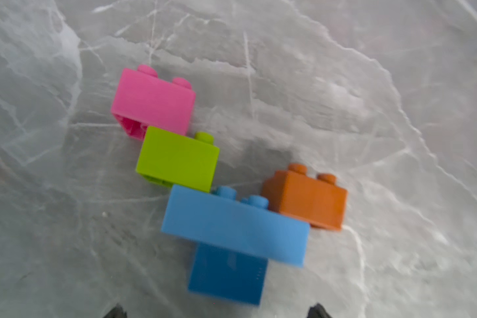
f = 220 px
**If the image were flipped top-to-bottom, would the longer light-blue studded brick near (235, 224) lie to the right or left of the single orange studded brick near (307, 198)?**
Left.

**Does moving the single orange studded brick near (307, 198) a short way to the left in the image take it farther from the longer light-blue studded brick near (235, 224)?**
No.

